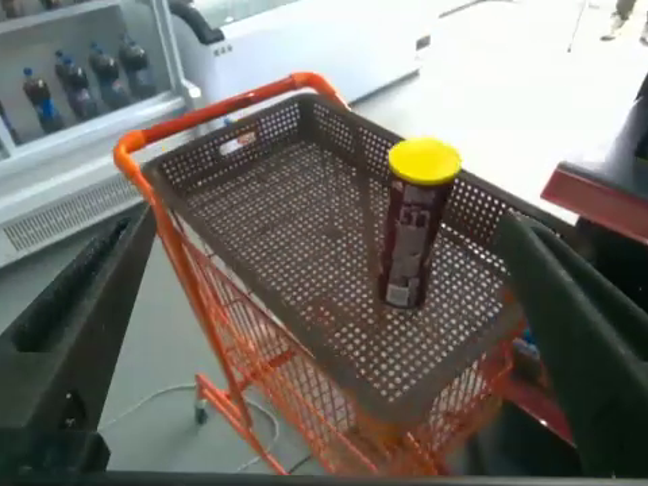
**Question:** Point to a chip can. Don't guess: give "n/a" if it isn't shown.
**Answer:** (413, 222)

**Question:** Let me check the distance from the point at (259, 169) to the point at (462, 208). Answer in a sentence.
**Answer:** The vector from the point at (259, 169) to the point at (462, 208) has a length of 13.0 inches.

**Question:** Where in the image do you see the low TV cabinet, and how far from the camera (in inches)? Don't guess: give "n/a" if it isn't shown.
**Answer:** n/a

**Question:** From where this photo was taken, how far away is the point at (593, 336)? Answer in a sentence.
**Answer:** The picture puts the point at (593, 336) at a depth of 3.5 inches.

